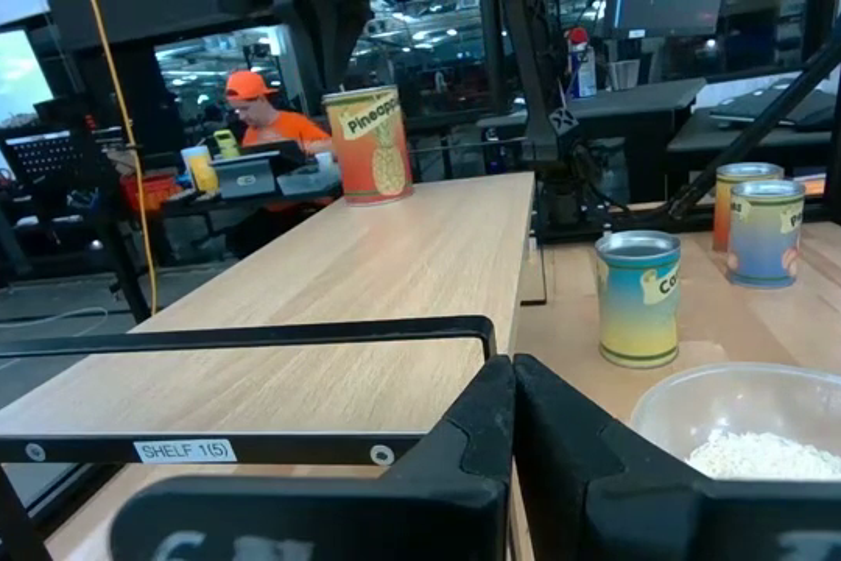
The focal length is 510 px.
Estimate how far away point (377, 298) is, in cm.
25.2
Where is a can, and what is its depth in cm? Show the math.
Pixel: (637, 251)
Opposite edges: (638, 231), (638, 366)
Span in pixels = 366 − 231 = 135 px
Real span ≈ 11.4 cm
Depth = focal length × real span / span in pixels = 510 × 11.4 / 135 = 43.1 cm
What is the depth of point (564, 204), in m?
0.727
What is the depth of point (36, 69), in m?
3.130
